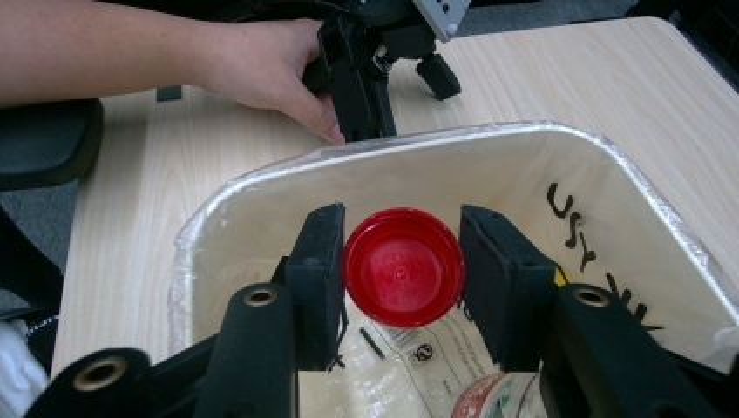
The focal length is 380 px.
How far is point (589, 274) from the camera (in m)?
0.157
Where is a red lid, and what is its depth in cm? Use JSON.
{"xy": [403, 262], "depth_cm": 9.5}
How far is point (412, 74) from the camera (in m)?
0.359
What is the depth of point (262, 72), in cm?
25.7
